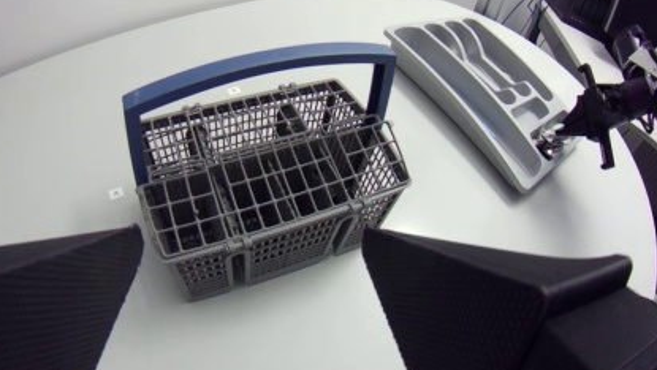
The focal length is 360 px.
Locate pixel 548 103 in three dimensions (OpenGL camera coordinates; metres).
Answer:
(0.432, 0.137, -0.585)

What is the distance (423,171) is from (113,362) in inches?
17.19

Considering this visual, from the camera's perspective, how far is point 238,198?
0.987 ft

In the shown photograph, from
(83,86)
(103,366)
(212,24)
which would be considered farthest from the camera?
(212,24)

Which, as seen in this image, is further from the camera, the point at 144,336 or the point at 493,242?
the point at 493,242

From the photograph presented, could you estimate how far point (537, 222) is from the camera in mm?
470

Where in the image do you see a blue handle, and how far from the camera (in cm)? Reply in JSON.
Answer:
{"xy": [254, 62], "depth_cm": 21.7}

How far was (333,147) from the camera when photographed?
1.080ft

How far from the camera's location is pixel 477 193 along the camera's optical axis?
479mm

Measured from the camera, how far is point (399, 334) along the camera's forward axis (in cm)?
9.3

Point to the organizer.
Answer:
(426, 54)

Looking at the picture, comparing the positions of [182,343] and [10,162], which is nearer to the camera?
[182,343]

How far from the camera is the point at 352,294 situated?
0.368m

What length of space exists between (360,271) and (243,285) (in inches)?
4.96

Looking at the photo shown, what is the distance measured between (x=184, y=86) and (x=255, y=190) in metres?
0.121

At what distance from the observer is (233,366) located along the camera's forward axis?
302mm

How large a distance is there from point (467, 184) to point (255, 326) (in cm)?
33.7

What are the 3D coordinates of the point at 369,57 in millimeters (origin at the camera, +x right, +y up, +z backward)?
(34, 94, -258)

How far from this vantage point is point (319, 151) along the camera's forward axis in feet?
1.046
